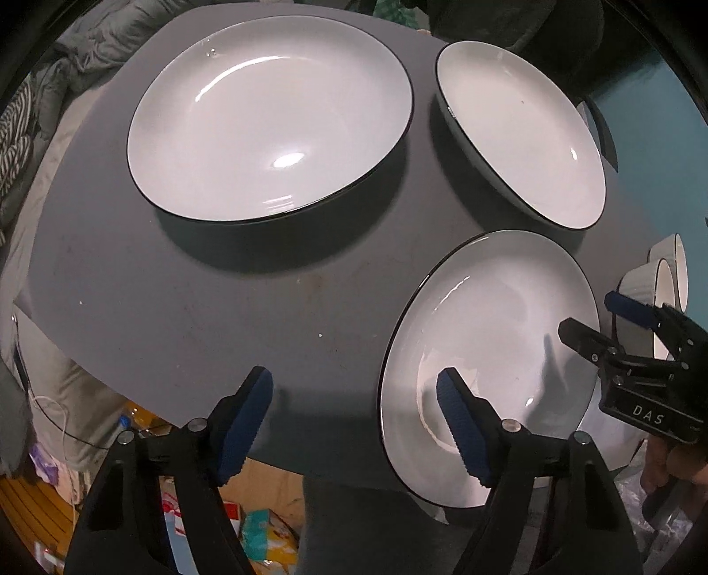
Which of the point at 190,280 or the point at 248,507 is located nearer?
the point at 190,280

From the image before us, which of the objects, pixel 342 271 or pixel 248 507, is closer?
pixel 342 271

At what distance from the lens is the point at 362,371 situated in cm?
18.6

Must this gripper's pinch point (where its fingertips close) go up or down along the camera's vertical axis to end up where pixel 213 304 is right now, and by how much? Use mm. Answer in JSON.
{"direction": "up", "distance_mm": 31}

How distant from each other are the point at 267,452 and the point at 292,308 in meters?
0.114

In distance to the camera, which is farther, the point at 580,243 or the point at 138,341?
the point at 580,243

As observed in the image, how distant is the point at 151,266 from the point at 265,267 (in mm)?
96

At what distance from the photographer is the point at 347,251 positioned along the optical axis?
0.184 meters

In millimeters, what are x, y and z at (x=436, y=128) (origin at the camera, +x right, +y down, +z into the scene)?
(69, -141, 187)

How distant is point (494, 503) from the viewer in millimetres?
46

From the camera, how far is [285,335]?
0.589 feet

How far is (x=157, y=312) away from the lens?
0.552ft

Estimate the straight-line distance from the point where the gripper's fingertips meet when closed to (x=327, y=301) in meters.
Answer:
0.064

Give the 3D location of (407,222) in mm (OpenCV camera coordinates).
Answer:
(39, -55, 189)

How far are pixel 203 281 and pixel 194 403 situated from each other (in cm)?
9.1

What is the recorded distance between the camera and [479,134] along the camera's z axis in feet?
0.587

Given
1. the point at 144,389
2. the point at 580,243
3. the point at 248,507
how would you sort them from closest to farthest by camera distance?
1. the point at 144,389
2. the point at 580,243
3. the point at 248,507

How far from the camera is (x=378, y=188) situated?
185 millimetres

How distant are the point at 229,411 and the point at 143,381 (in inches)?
6.07

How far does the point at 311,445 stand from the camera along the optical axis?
183mm

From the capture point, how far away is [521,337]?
177 mm

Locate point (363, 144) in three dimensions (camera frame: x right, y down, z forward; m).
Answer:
(0.006, -0.101, 0.158)

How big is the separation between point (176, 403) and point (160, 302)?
0.258 ft

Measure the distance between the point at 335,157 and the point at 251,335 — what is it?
13.3cm

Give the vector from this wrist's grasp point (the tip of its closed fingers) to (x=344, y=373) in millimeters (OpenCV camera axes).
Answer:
(-6, 16, 54)

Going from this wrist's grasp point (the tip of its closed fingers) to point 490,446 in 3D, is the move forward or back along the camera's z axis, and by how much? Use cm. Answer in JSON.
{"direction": "back", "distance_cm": 6.2}

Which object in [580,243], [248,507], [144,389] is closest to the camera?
[144,389]
